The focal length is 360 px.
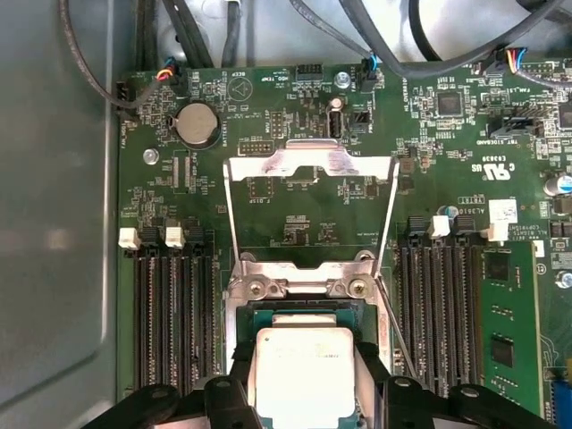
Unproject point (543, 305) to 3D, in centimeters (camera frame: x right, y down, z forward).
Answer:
(12.1, 4.0, 16.3)

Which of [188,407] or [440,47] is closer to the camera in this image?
[188,407]

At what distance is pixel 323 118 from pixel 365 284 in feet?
0.266

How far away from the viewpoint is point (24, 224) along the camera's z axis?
0.378ft

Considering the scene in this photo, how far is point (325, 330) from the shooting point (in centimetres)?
15.4

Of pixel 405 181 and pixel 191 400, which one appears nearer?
pixel 191 400

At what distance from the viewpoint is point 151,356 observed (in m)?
0.164

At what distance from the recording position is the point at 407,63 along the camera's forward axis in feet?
0.559

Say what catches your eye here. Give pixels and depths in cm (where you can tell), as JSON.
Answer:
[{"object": "cpu cover", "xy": [308, 164]}, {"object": "thin wire locking lever", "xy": [403, 346]}, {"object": "coin battery", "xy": [198, 123], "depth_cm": 16.8}]

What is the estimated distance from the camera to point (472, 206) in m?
0.168

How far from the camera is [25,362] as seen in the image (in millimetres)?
114

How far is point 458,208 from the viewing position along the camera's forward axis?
16.9 centimetres

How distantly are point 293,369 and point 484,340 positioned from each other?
85 millimetres

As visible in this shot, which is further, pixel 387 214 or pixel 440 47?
pixel 440 47

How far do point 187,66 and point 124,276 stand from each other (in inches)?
4.52

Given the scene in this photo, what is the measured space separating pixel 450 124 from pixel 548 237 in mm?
70

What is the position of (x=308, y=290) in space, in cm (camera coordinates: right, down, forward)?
(1.1, 3.3, 16.0)

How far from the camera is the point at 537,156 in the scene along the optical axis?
0.552ft
